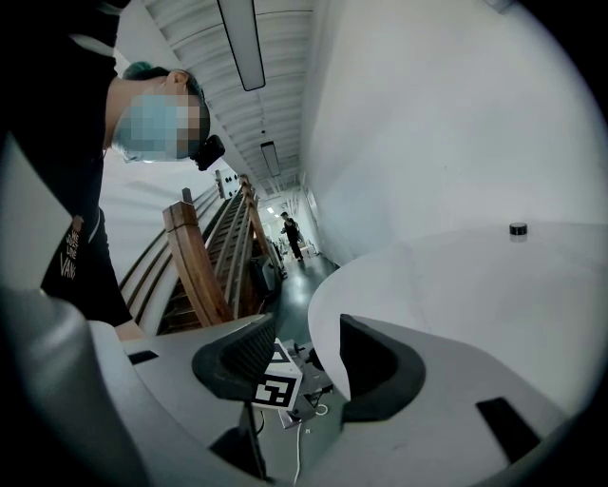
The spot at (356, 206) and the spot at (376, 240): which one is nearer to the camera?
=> The spot at (376, 240).
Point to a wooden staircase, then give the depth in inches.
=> (199, 270), 28.6 inches
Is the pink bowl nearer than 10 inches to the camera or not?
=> Not in the image.
